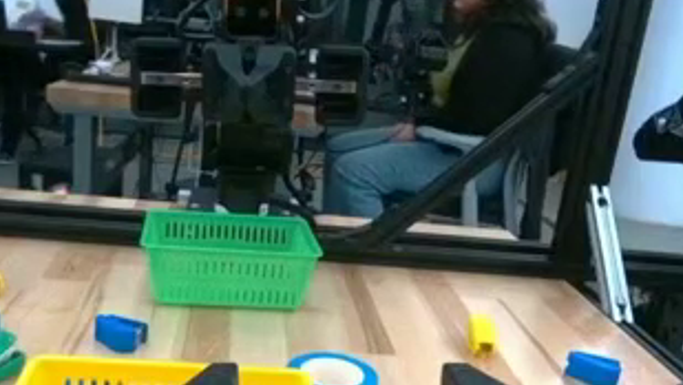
Prompt: To move the green basket at pixel (233, 259) away from the middle of the image, do I slide it right or left?
Response: left

Prompt: Rotating the image by a full turn, which half holds the green basket at pixel (233, 259), left or right?
Response: left

